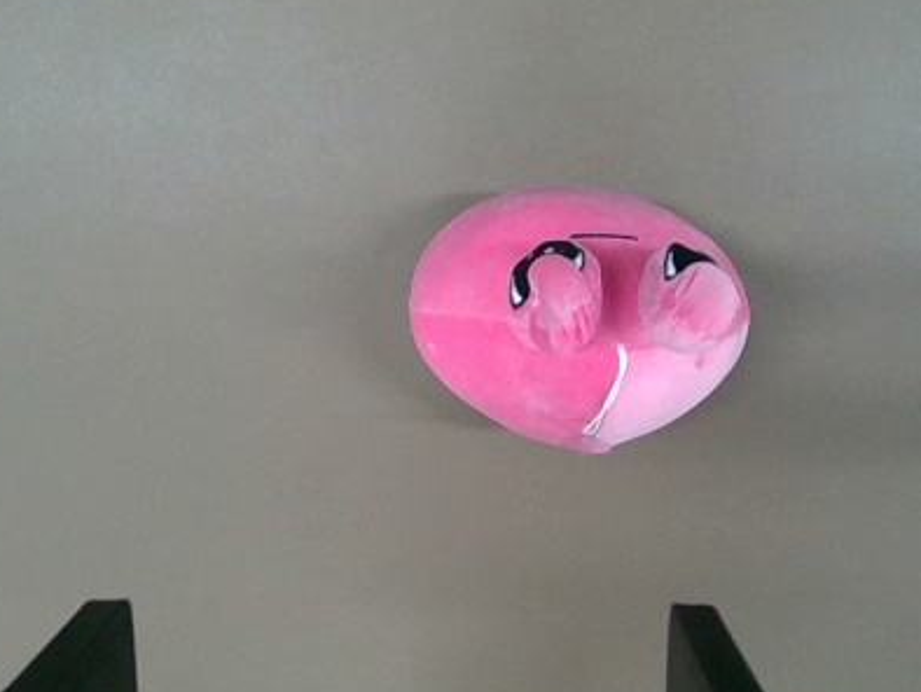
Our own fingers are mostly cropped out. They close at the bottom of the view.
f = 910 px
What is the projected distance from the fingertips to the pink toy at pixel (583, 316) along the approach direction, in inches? 9.8 inches
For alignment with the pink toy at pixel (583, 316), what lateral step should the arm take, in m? 0.066 metres to the right
